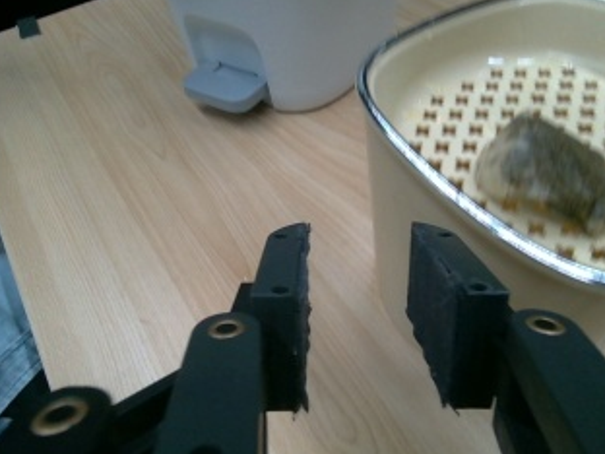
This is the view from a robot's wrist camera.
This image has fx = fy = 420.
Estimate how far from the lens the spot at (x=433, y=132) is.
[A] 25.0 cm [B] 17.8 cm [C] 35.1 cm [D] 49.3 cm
[B]
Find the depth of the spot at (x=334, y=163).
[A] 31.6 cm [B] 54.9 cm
[A]
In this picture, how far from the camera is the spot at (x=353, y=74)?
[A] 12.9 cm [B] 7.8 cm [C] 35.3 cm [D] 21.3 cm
[C]
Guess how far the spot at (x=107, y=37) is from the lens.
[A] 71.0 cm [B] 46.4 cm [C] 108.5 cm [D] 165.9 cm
[B]
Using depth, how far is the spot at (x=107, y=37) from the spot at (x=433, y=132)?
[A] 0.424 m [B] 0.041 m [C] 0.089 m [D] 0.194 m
[A]
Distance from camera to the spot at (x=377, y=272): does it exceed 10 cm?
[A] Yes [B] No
[A]
